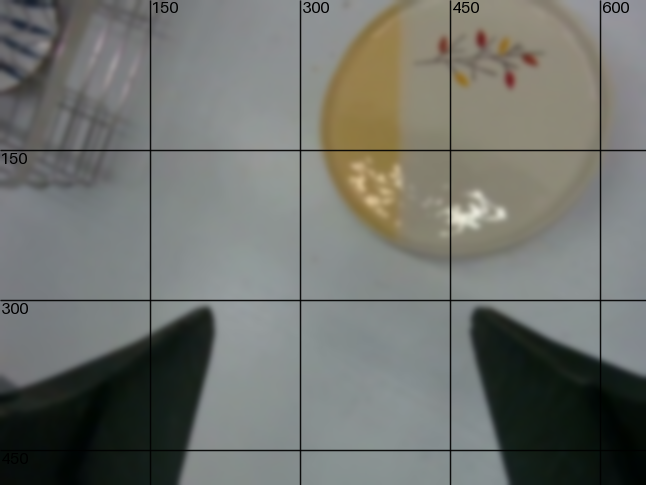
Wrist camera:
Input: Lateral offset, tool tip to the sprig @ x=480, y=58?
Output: 105 mm to the right
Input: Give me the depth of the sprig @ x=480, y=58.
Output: 321 mm
